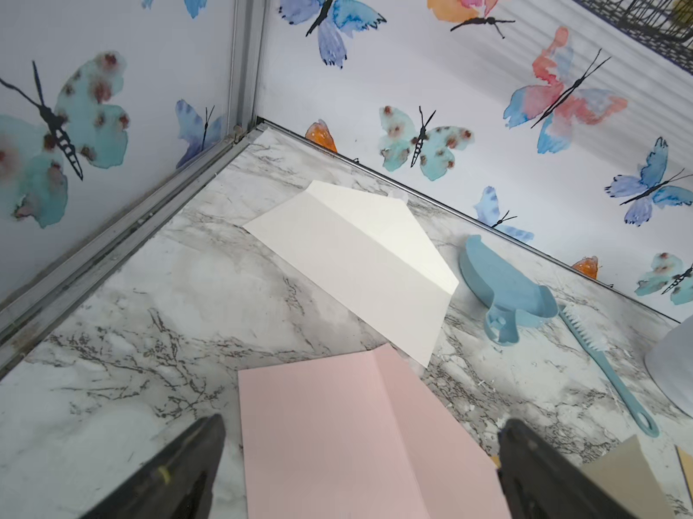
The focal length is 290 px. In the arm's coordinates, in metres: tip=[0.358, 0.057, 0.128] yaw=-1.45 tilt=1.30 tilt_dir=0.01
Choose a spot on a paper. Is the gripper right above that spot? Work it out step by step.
Paper: pixel (351, 236)
Going straight down, the gripper lands at: (285, 502)
Offset right in the image ≈ 0.035 m
Offset up in the image ≈ 0.241 m
Image right, in the arm's axes = (cos(yaw), sin(yaw)) = (cos(-1.45), sin(-1.45)) = (0.121, -0.993)
Image up, in the arm's axes = (-sin(yaw), cos(yaw)) = (0.993, 0.121)
Move = offset right * image right + offset up * image up = 0.035 * (0.121, -0.993) + 0.241 * (0.993, 0.121) = (0.244, -0.006) m
Goal = tip + move = (0.358, 0.057) + (0.244, -0.006) = (0.602, 0.051) m
Length of the move = sqrt(0.244^2 + (-0.006)^2) = 0.244 m
Lined up (within 0.02 m)? 0.244 >= 0.02, so no
